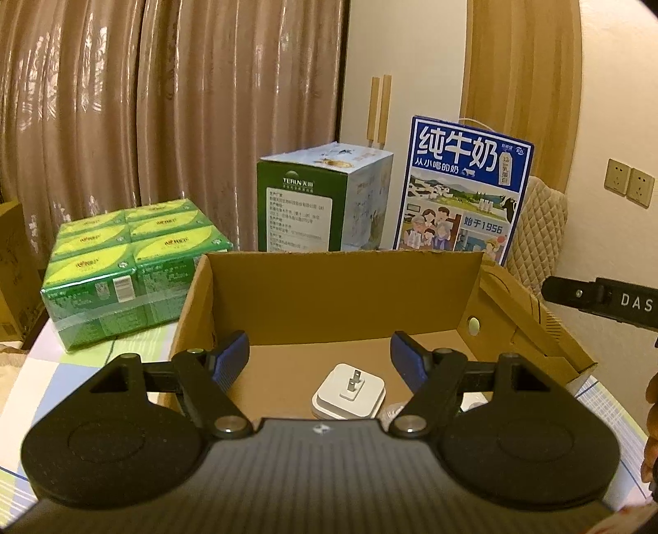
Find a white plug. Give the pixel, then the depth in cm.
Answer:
(350, 392), 27.9 cm

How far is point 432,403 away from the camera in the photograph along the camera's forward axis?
0.067 metres

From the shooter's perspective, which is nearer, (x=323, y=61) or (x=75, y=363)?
(x=75, y=363)

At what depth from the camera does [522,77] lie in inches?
20.07

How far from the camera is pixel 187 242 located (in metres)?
0.380

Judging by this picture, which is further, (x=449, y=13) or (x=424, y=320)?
(x=449, y=13)

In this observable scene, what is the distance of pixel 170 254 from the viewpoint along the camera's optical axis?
1.143 feet

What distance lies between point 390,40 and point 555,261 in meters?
0.830

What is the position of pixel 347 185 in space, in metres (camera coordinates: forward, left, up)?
(0.342, -0.030, 0.087)

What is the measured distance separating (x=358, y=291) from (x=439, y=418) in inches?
10.91

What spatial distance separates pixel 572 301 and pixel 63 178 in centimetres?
165.6

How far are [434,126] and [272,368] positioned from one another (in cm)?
45.6

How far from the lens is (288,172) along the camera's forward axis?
364 millimetres

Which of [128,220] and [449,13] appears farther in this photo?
[449,13]

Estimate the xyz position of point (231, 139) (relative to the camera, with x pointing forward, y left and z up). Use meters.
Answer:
(1.178, 0.375, 0.509)

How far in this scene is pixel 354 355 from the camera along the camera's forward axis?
0.356 metres

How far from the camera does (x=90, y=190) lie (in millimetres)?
1082

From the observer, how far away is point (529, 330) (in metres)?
0.262
